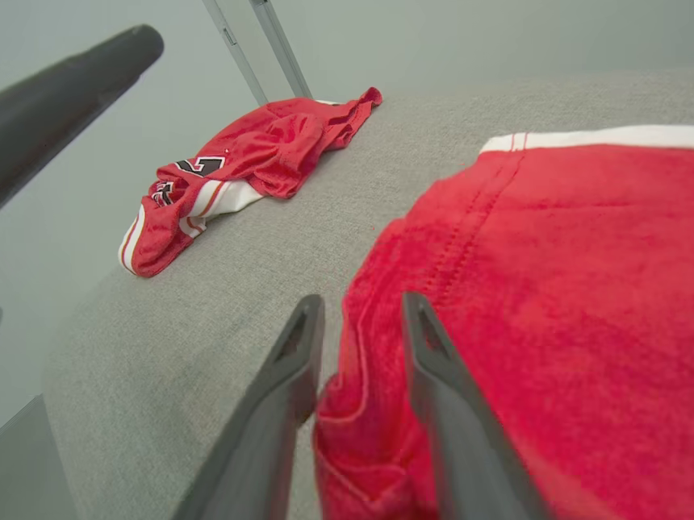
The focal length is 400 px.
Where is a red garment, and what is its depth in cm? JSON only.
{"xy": [257, 160], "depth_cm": 37.4}
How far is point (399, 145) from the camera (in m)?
0.338
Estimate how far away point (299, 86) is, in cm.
105.0
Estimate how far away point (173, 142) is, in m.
0.880
